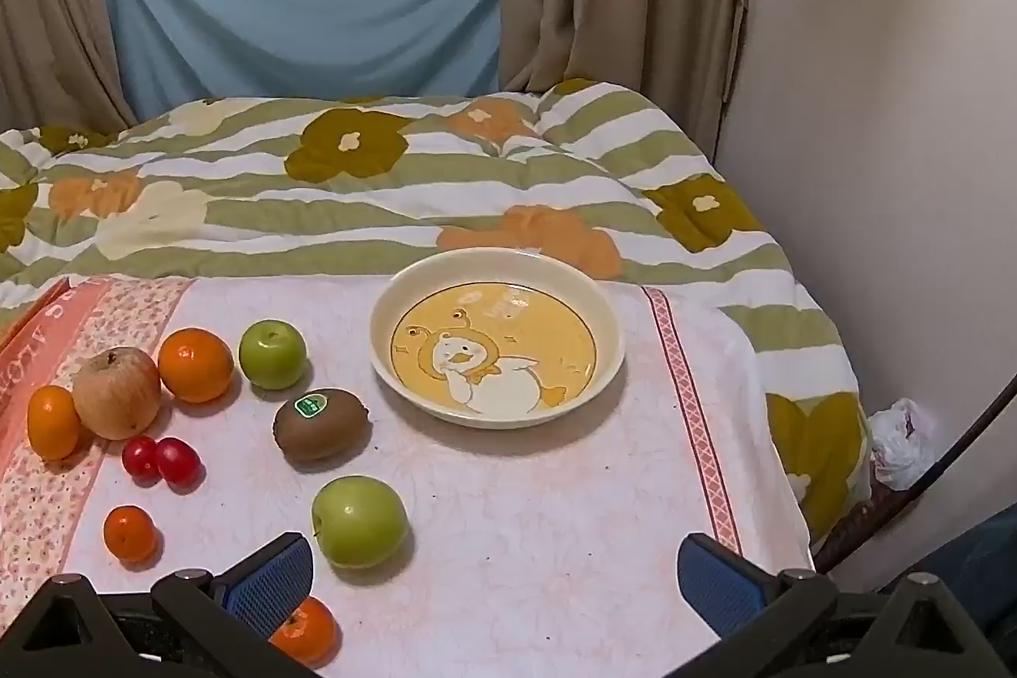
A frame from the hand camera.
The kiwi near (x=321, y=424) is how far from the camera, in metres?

approx. 0.363 m

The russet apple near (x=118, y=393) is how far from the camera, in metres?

approx. 0.349 m

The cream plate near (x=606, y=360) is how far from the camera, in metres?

approx. 0.432 m

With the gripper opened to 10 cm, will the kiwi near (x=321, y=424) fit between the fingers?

yep

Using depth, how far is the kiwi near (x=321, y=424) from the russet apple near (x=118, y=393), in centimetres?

approx. 15.9 cm

